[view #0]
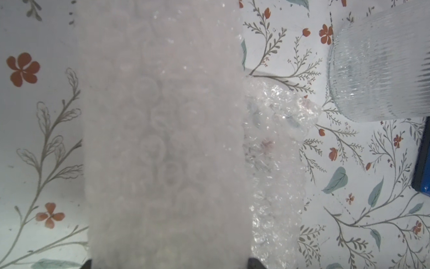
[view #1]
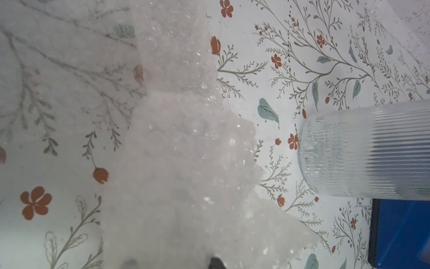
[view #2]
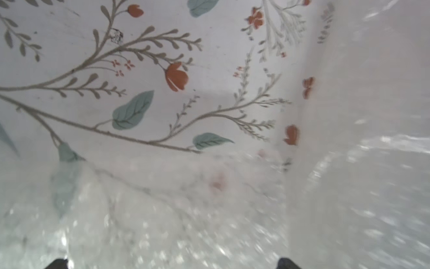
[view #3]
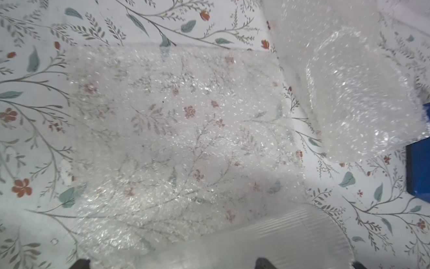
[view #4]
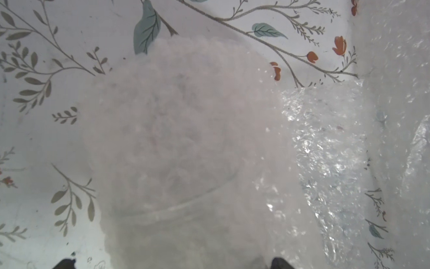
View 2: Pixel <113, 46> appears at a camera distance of 0.119 m.
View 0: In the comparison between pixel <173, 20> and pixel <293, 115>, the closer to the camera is pixel <173, 20>.
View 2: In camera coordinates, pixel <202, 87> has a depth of 0.147 m.
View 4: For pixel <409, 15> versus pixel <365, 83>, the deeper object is pixel <365, 83>.
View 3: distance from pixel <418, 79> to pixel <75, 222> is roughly 0.610 m
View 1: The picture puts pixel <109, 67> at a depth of 0.135 m.
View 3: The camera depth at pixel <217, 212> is 0.264 m.
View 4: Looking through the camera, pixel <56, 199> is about 0.110 m away.
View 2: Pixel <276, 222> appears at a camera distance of 0.175 m.
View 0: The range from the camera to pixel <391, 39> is 0.188 m.
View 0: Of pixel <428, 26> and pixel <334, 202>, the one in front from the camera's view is pixel <428, 26>.
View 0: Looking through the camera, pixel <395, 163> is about 0.250 m away.
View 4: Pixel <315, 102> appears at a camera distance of 0.187 m.
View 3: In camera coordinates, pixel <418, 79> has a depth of 0.479 m.
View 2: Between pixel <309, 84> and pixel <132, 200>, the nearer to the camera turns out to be pixel <132, 200>.
